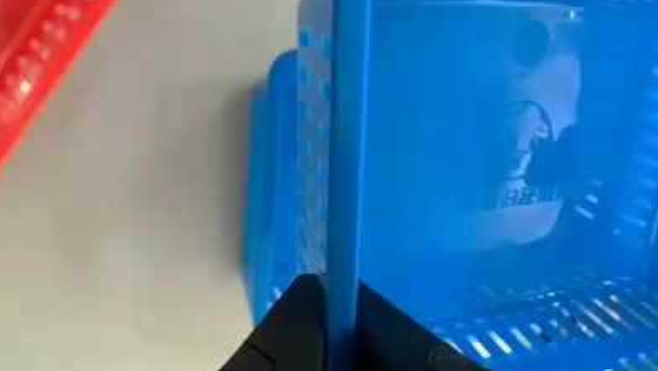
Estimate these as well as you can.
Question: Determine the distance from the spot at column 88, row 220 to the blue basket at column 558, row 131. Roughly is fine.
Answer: 7 inches

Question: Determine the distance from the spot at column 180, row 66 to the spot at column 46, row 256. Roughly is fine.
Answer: 4 inches

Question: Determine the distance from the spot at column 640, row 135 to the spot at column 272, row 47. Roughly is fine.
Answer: 6 inches

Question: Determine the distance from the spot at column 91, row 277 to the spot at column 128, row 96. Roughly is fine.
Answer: 3 inches

